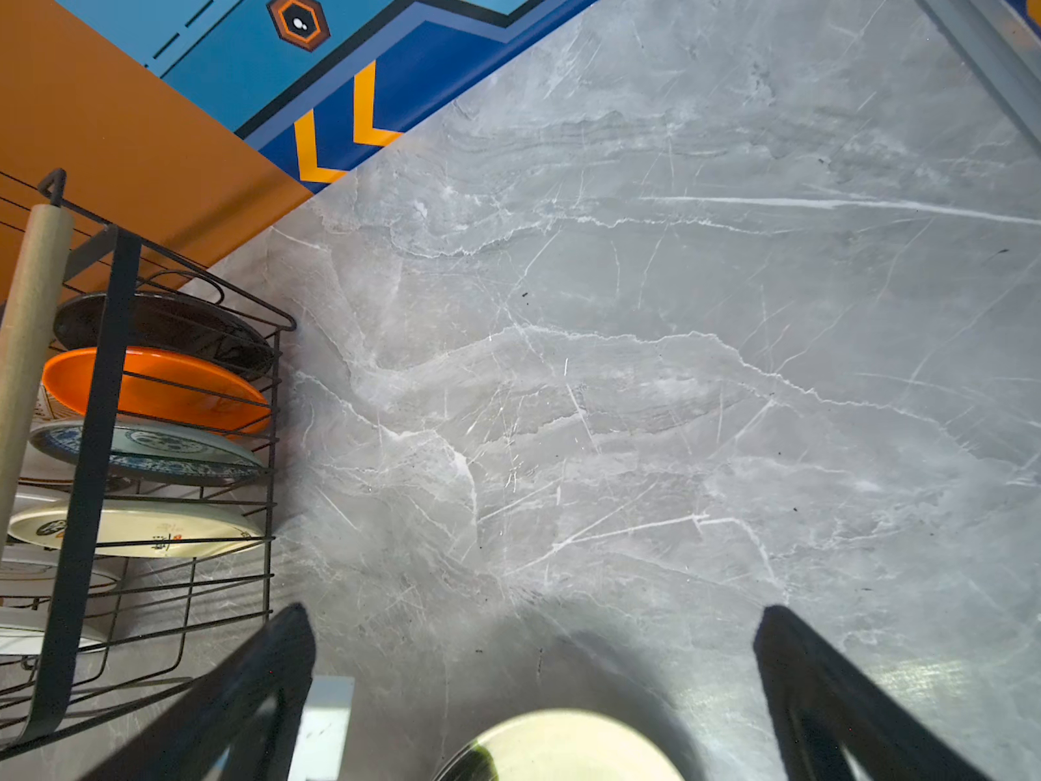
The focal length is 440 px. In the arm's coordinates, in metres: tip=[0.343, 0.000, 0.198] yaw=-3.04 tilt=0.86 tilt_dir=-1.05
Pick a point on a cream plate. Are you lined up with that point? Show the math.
Cream plate: pixel (548, 744)
Going straight down, the gripper lands at: (670, 559)
Offset right in the image ≈ -0.075 m
Offset up in the image ≈ -0.094 m
Image right, in the arm's axes = (cos(yaw), sin(yaw)) = (cos(-3.04), sin(-3.04)) = (-0.995, -0.101)
Image up, in the arm's axes = (-sin(yaw), cos(yaw)) = (0.101, -0.995)
Move = offset right × image right + offset up × image up = -0.075 × (-0.995, -0.101) + (-0.094) × (0.101, -0.995) = (0.065, 0.101) m
New position = tip + move = (0.343, 0.000) + (0.065, 0.101) = (0.408, 0.101) m
Length of the move = √(0.065² + 0.101²) = 0.120 m
Lined up (within 0.02 m)? 0.120 ≥ 0.02, so no
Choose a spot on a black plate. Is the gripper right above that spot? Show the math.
Black plate: pixel (179, 323)
Going straight down, the gripper lands at: (670, 559)
Offset right in the image ≈ -0.347 m
Offset up in the image ≈ 0.163 m
Image right, in the arm's axes = (cos(yaw), sin(yaw)) = (cos(-3.04), sin(-3.04)) = (-0.995, -0.101)
Image up, in the arm's axes = (-sin(yaw), cos(yaw)) = (0.101, -0.995)
Move = offset right × image right + offset up × image up = -0.347 × (-0.995, -0.101) + 0.163 × (0.101, -0.995) = (0.362, -0.127) m
New position = tip + move = (0.343, 0.000) + (0.362, -0.127) = (0.705, -0.127) m
Length of the move = √(0.362² + (-0.127)²) = 0.384 m
Lined up (within 0.02 m)? 0.384 ≥ 0.02, so no
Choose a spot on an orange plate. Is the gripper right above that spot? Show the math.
Orange plate: pixel (179, 405)
Going straight down, the gripper lands at: (670, 559)
Offset right in the image ≈ -0.357 m
Offset up in the image ≈ 0.106 m
Image right, in the arm's axes = (cos(yaw), sin(yaw)) = (cos(-3.04), sin(-3.04)) = (-0.995, -0.101)
Image up, in the arm's axes = (-sin(yaw), cos(yaw)) = (0.101, -0.995)
Move = offset right × image right + offset up × image up = -0.357 × (-0.995, -0.101) + 0.106 × (0.101, -0.995) = (0.366, -0.069) m
New position = tip + move = (0.343, 0.000) + (0.366, -0.069) = (0.709, -0.069) m
Length of the move = √(0.366² + (-0.069)²) = 0.372 m
Lined up (within 0.02 m)? 0.372 ≥ 0.02, so no
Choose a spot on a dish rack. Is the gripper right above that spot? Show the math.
Dish rack: pixel (49, 695)
Going straight down, the gripper lands at: (670, 559)
Offset right in the image ≈ -0.294 m
Offset up in the image ≈ -0.058 m
Image right, in the arm's axes = (cos(yaw), sin(yaw)) = (cos(-3.04), sin(-3.04)) = (-0.995, -0.101)
Image up, in the arm's axes = (-sin(yaw), cos(yaw)) = (0.101, -0.995)
Move = offset right × image right + offset up × image up = -0.294 × (-0.995, -0.101) + (-0.058) × (0.101, -0.995) = (0.287, 0.087) m
New position = tip + move = (0.343, 0.000) + (0.287, 0.087) = (0.630, 0.087) m
Length of the move = √(0.287² + 0.087²) = 0.300 m
Lined up (within 0.02 m)? 0.300 ≥ 0.02, so no
